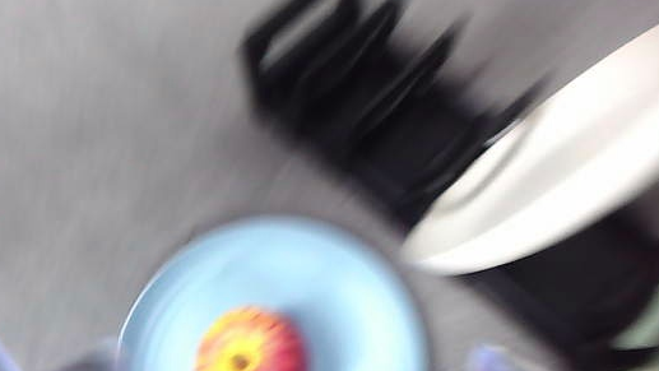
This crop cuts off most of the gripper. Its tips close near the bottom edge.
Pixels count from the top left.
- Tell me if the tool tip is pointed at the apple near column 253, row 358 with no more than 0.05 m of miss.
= no
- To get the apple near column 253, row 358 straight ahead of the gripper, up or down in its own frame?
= down
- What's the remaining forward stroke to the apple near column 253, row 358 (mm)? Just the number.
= 166
